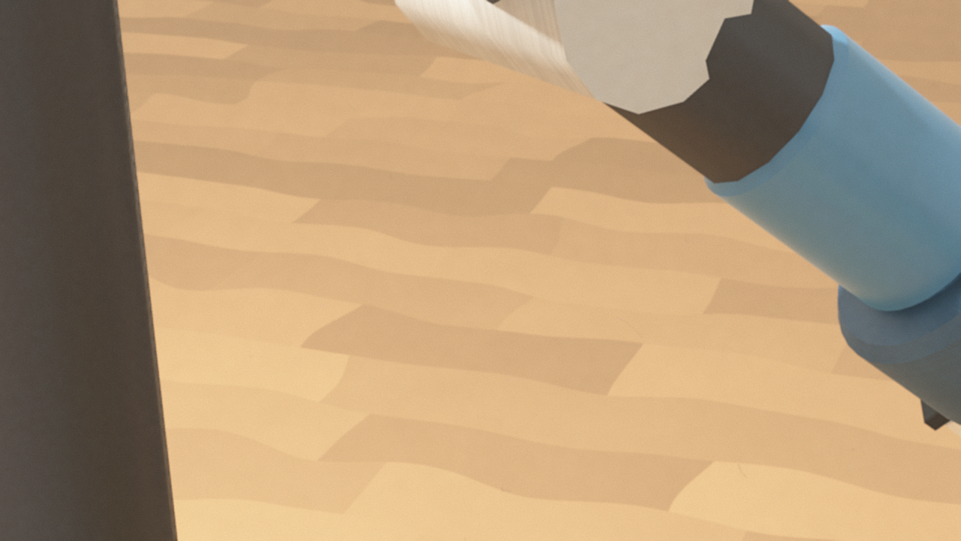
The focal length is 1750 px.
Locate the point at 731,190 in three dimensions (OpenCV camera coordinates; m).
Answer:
(0.067, -0.021, 0.465)

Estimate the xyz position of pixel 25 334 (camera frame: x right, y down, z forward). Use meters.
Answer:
(-0.065, 0.009, 0.250)

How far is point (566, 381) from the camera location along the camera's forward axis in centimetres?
90.2

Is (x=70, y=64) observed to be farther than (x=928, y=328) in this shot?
No

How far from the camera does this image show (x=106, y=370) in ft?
0.857

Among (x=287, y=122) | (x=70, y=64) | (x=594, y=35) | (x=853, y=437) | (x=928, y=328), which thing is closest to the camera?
(x=70, y=64)

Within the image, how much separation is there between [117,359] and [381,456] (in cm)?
57.4

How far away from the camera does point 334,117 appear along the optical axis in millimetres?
1322

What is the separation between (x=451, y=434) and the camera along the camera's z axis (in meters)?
0.851

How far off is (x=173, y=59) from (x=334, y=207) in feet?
1.305

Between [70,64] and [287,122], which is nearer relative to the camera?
[70,64]

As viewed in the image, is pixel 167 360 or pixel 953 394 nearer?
pixel 953 394

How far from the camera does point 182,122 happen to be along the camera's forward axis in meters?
1.318

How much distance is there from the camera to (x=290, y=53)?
4.885 ft

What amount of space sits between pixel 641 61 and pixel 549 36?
0.088 feet

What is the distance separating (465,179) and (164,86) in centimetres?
34.1

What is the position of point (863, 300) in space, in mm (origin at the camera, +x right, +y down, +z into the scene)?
(108, 8, 493)

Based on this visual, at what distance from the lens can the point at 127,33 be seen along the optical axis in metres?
1.563

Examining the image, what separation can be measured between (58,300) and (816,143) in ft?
0.816

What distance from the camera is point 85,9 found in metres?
0.245

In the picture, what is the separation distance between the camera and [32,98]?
0.240m

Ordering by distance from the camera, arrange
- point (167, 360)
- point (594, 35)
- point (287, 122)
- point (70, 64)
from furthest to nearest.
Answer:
point (287, 122), point (167, 360), point (594, 35), point (70, 64)

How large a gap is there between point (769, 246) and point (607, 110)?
29.0cm
